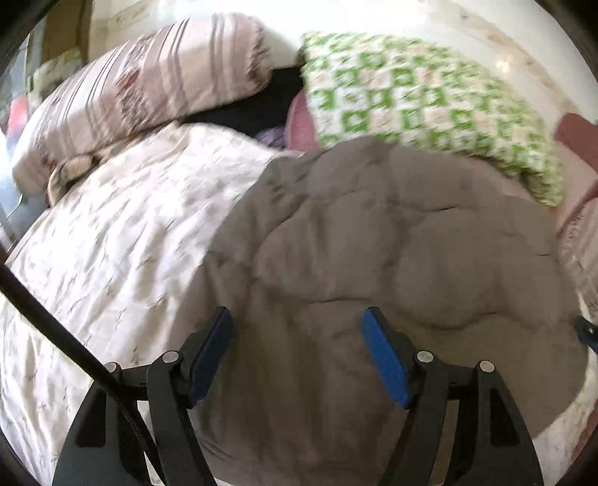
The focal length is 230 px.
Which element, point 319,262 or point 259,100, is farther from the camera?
point 259,100

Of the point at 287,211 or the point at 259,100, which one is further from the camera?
the point at 259,100

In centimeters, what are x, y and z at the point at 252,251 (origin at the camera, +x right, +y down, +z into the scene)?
(-3.2, 0.1, 16.3)

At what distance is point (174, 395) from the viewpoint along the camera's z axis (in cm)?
5.5

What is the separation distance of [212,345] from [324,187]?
16.0cm

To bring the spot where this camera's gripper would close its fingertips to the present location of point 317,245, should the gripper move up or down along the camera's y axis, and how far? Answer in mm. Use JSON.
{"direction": "up", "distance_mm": 38}

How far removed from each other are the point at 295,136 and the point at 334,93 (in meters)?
0.131

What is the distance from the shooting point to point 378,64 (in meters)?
0.269

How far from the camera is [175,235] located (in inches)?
10.25

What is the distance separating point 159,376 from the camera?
60mm

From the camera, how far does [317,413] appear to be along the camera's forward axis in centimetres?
10.3

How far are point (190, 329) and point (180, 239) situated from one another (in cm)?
17.4

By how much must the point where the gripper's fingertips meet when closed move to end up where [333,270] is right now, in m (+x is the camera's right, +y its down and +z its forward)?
(0.024, -0.022, 0.019)

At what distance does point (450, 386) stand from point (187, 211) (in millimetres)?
327

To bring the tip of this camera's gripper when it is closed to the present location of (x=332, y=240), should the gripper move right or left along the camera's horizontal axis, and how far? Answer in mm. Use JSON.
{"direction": "right", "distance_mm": 25}

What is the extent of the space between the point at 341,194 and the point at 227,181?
0.226m

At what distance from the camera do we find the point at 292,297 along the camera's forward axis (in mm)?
144

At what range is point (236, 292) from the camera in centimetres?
14.1

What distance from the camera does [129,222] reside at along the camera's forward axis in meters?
0.264

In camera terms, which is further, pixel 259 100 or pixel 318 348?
pixel 259 100

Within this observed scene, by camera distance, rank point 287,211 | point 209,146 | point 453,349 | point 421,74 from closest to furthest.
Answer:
point 453,349, point 287,211, point 421,74, point 209,146

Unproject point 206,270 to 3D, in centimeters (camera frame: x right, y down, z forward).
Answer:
(-6.3, 1.4, 14.9)

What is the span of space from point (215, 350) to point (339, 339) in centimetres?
7.1

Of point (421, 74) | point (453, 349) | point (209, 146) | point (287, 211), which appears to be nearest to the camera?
point (453, 349)

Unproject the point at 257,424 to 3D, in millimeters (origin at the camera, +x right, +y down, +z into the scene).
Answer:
(-22, 95, 98)

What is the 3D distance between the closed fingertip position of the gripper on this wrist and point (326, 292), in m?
0.024

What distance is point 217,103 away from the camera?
37.0cm
